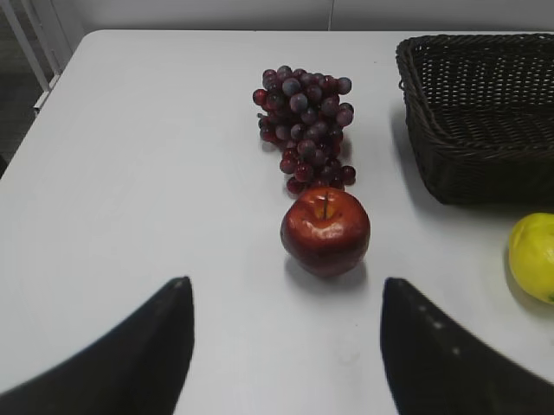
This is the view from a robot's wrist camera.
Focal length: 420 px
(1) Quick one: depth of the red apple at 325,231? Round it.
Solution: It's roughly 31 cm from the lens.
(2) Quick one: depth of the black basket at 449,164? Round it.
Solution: It's roughly 35 cm from the lens.
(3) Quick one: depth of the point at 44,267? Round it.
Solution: It's roughly 37 cm from the lens.
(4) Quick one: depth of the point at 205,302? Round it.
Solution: It's roughly 35 cm from the lens.
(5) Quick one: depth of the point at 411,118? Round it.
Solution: It's roughly 43 cm from the lens.
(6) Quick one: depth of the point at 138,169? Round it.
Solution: It's roughly 45 cm from the lens.
